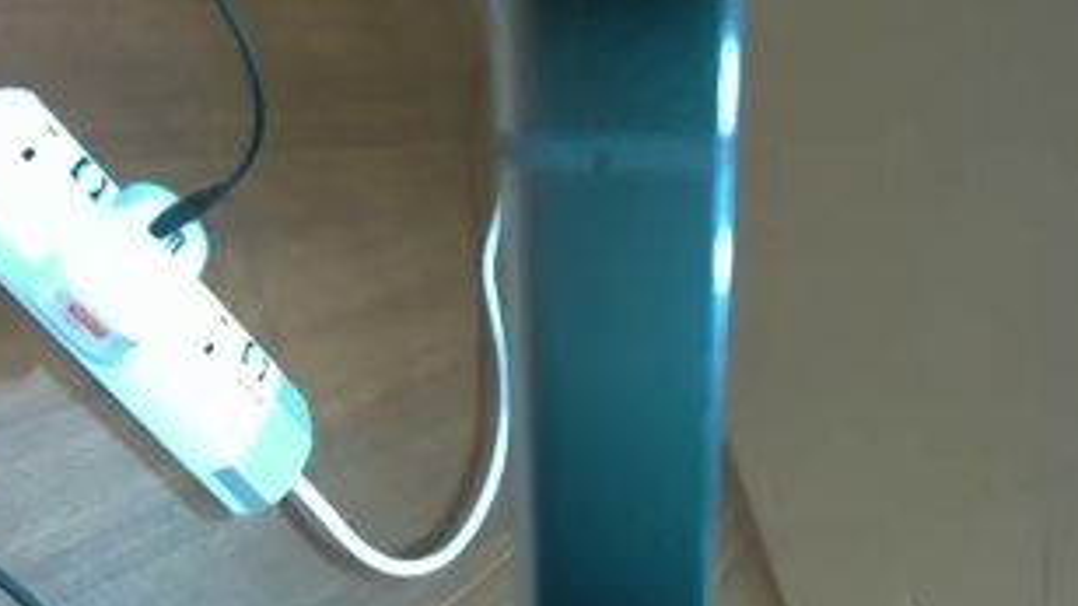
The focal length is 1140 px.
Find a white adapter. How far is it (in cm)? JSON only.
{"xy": [1, 173], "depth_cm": 43.4}
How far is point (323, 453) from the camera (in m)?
0.58
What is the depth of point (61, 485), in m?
0.45
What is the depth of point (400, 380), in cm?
64.6
